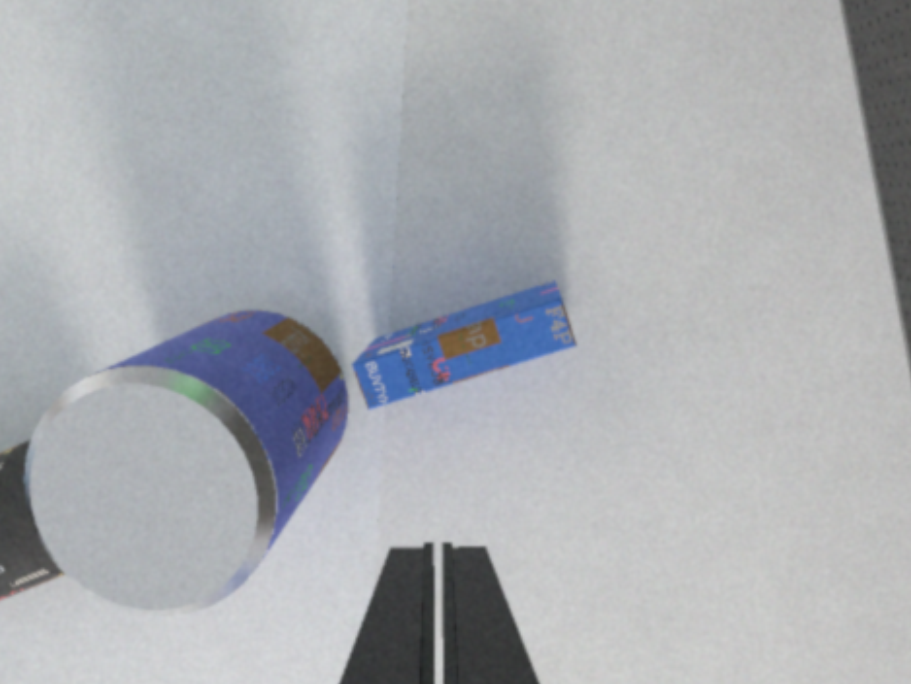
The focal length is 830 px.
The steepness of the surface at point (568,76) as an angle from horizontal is 0°.
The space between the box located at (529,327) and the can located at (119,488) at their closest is 1.6 cm.
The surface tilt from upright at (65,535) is 90°.
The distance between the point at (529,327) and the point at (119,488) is 13.3 cm.
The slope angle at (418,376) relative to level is 0°.
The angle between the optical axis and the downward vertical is 12°.
